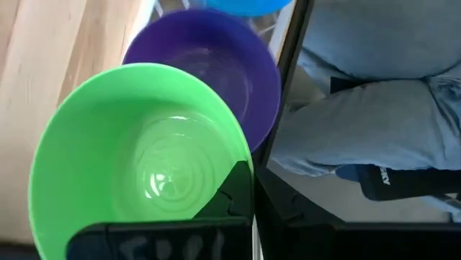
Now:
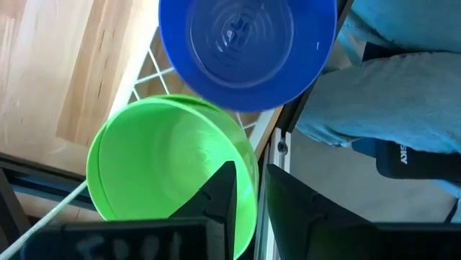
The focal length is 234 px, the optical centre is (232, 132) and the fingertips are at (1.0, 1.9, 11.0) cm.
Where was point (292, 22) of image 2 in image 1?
[245, 77]
